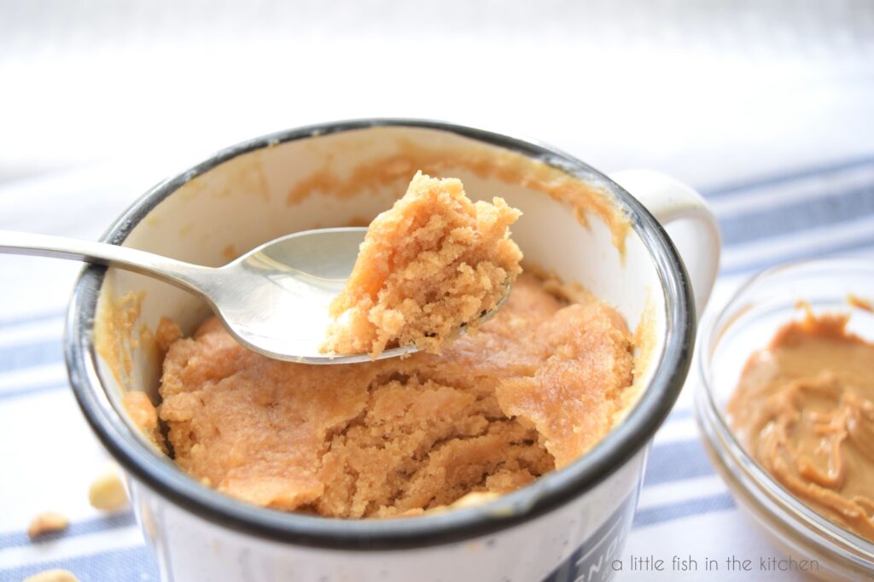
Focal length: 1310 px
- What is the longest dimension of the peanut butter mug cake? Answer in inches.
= 2.9
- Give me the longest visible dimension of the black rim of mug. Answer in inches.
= 3.2
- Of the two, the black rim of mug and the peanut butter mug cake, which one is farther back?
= peanut butter mug cake
